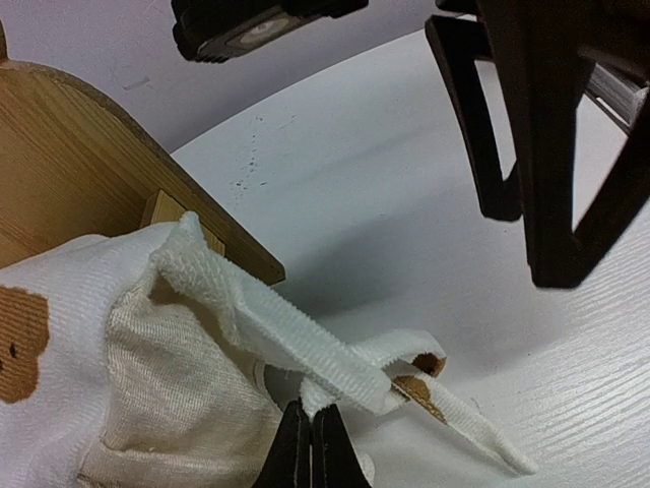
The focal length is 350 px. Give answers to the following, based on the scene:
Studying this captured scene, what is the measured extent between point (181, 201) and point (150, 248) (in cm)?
8.2

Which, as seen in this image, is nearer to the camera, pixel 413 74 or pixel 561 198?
pixel 561 198

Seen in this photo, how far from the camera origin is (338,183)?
249mm

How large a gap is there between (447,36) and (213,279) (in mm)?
109

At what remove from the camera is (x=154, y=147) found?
0.135m

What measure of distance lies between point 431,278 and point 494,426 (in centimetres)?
8.2

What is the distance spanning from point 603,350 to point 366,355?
110 mm

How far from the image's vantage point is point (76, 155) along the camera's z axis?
0.405 feet

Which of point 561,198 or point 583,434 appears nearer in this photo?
point 561,198

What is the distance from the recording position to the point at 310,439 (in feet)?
0.247

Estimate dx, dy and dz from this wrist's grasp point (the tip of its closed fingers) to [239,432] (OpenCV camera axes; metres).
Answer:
(-0.023, 0.008, 0.001)

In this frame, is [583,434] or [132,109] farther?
[132,109]

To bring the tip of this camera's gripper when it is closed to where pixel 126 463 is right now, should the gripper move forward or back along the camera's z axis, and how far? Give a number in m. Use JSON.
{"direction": "back", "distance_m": 0.030}

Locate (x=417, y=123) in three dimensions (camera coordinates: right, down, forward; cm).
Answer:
(7.9, -8.8, 24.8)

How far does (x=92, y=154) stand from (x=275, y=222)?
150mm

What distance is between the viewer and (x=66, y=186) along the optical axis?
0.133 meters

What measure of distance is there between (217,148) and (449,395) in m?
0.360

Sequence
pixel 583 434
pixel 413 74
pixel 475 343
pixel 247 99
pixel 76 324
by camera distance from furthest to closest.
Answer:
1. pixel 247 99
2. pixel 413 74
3. pixel 475 343
4. pixel 583 434
5. pixel 76 324

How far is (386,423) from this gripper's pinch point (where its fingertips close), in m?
0.065

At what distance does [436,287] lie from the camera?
0.550ft

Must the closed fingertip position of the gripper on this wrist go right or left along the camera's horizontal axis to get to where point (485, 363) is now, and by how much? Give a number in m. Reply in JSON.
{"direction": "right", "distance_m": 0.076}

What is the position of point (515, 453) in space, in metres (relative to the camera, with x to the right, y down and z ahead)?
(0.080, 0.086, 0.103)

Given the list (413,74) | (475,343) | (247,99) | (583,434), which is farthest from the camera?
(247,99)

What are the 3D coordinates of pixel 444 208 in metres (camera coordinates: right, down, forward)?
(0.076, -0.017, 0.192)

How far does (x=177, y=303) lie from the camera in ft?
0.267

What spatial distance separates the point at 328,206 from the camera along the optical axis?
0.788ft

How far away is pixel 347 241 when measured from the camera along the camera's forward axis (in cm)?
21.4
